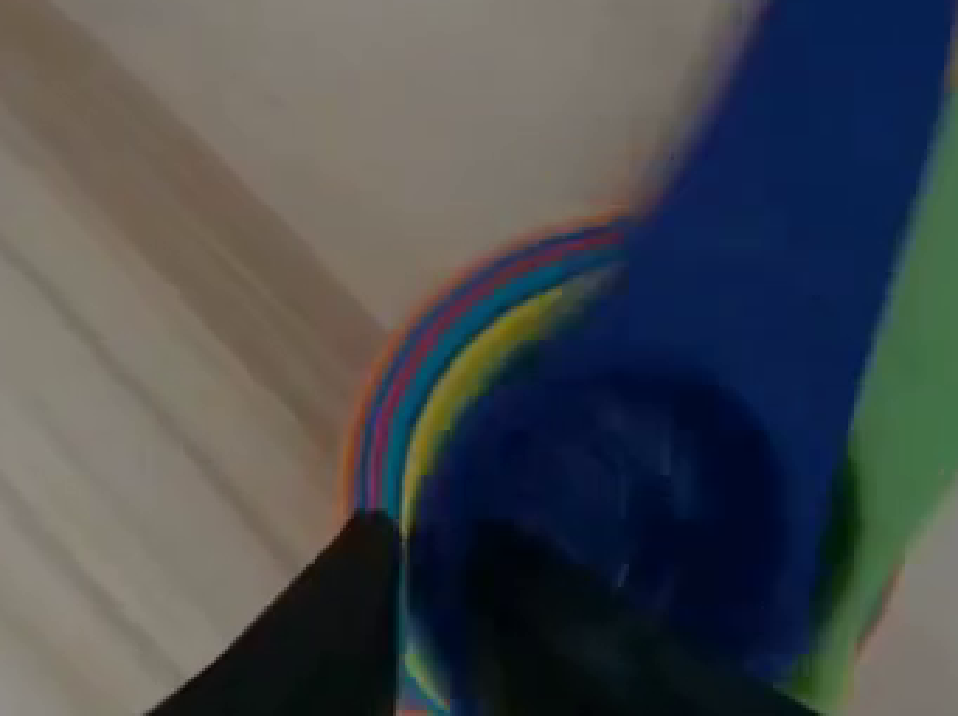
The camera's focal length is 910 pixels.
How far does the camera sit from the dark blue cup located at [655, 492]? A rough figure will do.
approximately 12 centimetres

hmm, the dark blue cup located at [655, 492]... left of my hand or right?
right

